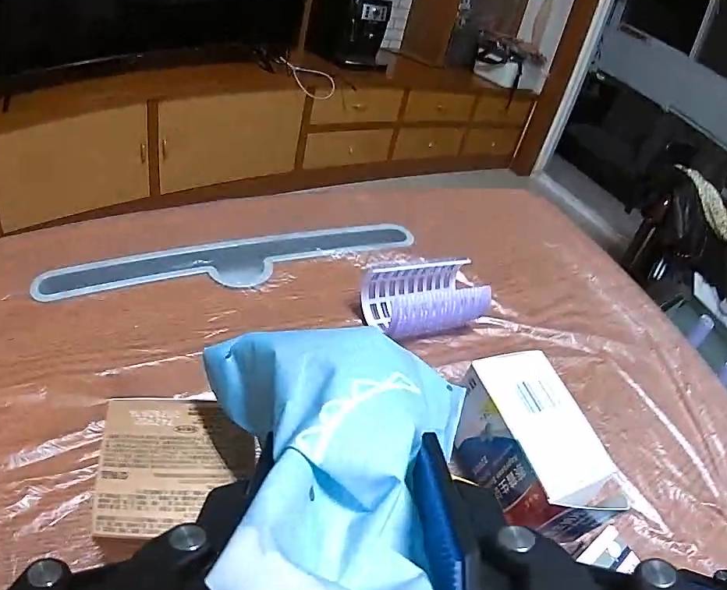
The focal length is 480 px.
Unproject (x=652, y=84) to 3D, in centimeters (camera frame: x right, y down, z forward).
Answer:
(211.4, -159.1, 281.2)

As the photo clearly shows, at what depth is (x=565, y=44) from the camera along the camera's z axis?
2.113m

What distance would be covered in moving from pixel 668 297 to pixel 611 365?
2.791 ft

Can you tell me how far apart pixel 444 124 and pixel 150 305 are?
206.5 centimetres

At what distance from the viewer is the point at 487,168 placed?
250.1cm

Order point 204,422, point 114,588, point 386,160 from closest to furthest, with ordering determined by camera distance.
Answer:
point 114,588, point 204,422, point 386,160

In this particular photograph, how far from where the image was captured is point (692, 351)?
341 millimetres

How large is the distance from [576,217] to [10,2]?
8.474 feet

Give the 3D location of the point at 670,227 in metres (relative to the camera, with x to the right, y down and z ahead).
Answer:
(1.052, -0.254, 1.394)

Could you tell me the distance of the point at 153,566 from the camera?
0.203ft

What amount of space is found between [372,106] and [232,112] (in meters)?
0.588

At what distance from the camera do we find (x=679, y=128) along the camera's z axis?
8.586ft

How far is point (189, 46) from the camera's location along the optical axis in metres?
1.388

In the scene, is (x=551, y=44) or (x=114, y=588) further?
(x=551, y=44)

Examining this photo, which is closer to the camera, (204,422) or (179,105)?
(204,422)

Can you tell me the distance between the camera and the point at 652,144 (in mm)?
2610

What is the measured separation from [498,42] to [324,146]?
109.6 cm

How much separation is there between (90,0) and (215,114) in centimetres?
58.7

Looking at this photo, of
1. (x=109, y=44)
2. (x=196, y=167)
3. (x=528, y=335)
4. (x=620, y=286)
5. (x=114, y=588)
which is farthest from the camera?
(x=196, y=167)

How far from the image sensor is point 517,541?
0.231 feet

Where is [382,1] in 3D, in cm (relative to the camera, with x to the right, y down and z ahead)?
(8.3, -116.2, 163.3)

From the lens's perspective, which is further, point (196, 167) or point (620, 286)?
point (196, 167)

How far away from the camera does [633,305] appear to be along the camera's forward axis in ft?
1.203
